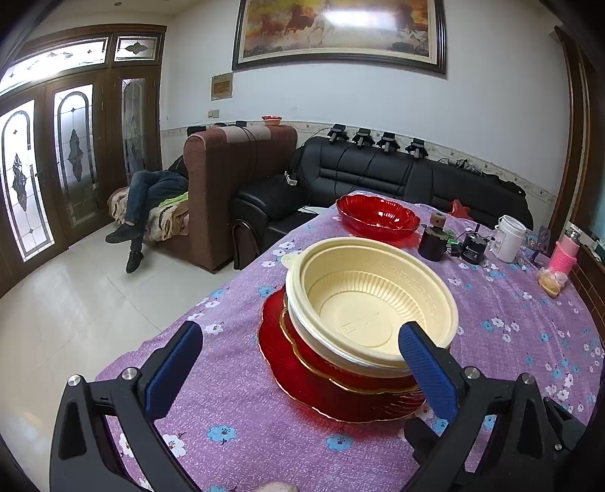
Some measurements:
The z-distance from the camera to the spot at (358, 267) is 239 mm.
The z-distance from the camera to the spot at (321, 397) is 156 mm.
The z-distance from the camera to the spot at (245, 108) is 1887 mm.
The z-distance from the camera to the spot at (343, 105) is 1530 mm.
